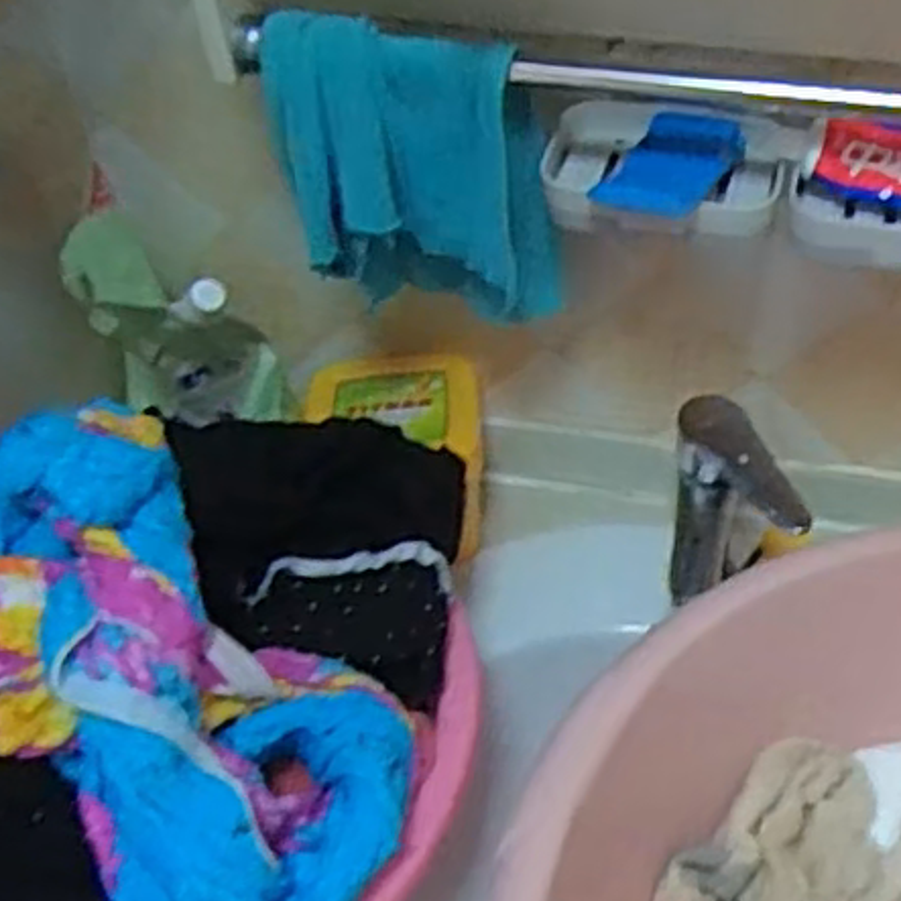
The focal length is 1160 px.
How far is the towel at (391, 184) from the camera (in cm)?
62.7
